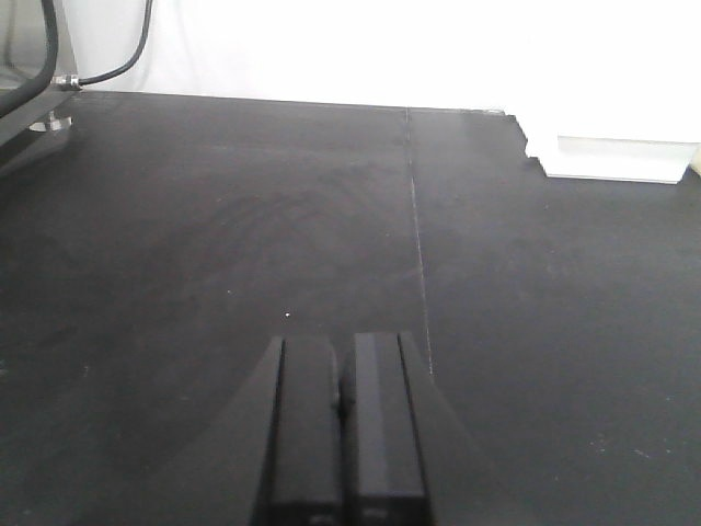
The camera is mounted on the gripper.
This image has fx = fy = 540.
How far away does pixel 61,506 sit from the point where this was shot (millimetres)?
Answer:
approximately 250 mm
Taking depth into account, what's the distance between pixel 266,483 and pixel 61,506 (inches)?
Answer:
approximately 9.1 in
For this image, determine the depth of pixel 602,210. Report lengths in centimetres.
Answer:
approximately 50.6 cm
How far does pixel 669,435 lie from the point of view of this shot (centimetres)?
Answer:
approximately 29.5 cm
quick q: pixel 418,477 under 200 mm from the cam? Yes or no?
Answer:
yes
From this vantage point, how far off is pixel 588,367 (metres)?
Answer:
approximately 0.335 m
